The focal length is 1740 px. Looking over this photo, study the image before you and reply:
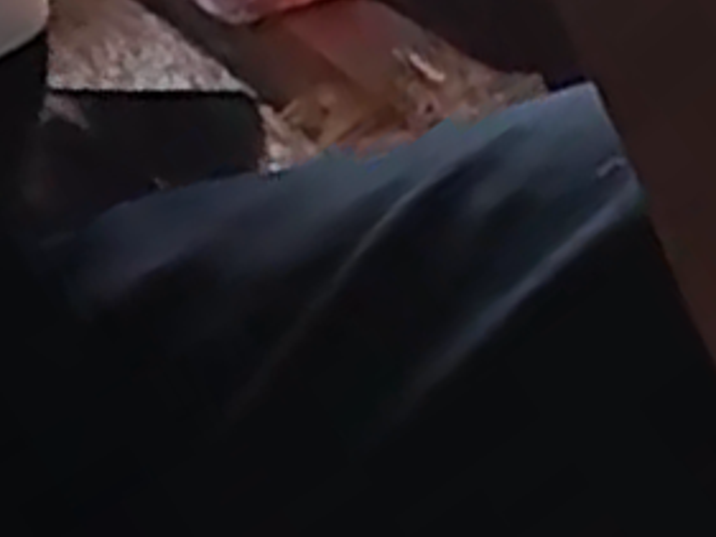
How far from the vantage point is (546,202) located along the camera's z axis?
1.216 feet

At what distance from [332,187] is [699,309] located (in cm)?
12.5

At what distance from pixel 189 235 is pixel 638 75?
163mm

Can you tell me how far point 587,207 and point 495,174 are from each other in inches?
1.00

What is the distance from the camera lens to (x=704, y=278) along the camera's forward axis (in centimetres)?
30.7

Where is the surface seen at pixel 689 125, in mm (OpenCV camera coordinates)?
(56, -24, 295)

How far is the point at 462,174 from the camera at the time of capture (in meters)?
0.387

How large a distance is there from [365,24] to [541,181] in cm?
48.0

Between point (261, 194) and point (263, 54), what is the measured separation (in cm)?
38.0

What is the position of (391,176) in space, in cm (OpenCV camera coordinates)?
(0.8, -2.1, 40.2)

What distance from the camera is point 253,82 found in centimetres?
79.6

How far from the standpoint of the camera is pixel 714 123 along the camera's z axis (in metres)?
0.292

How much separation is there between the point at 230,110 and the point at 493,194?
42.0 centimetres

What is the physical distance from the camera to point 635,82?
0.303m

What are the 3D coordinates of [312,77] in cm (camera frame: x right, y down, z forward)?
(-2.0, -8.5, 77.6)

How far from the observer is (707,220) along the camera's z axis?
0.986ft

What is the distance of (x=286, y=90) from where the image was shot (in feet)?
2.561

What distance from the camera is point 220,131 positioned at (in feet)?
2.580
